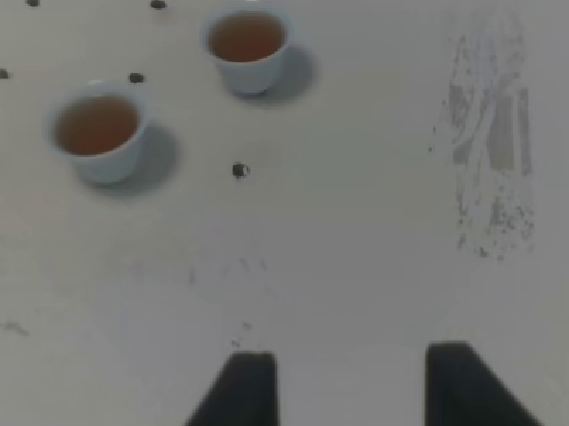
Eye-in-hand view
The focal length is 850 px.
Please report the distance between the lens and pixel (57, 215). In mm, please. about 470 mm
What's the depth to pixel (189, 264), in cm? about 44.3 cm
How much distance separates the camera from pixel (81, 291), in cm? about 43.8 cm
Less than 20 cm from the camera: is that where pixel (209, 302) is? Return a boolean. false
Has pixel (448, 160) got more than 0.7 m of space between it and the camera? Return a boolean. false
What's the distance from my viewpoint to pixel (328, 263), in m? about 0.436 m
